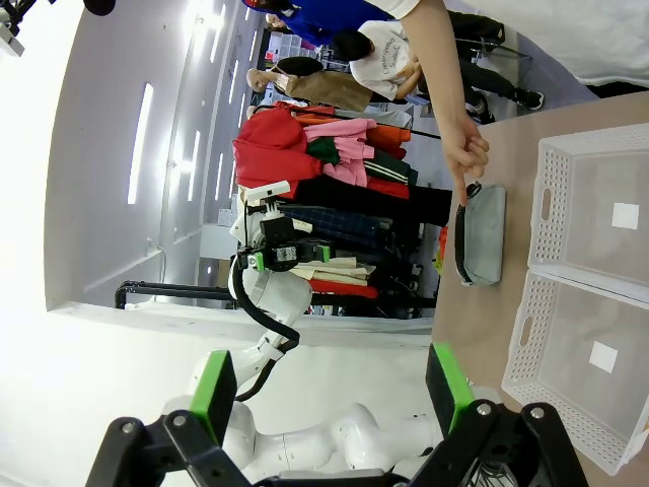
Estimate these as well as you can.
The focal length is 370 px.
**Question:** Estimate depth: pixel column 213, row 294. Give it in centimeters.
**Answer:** 202.1 cm

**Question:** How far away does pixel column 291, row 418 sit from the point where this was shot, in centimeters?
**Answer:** 188.4 cm

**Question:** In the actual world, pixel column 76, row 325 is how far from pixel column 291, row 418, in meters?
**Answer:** 1.291 m

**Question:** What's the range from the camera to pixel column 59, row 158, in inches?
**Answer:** 63.8 in

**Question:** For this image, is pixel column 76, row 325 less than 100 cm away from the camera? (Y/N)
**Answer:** N

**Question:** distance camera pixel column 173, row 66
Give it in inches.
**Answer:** 128.5 in

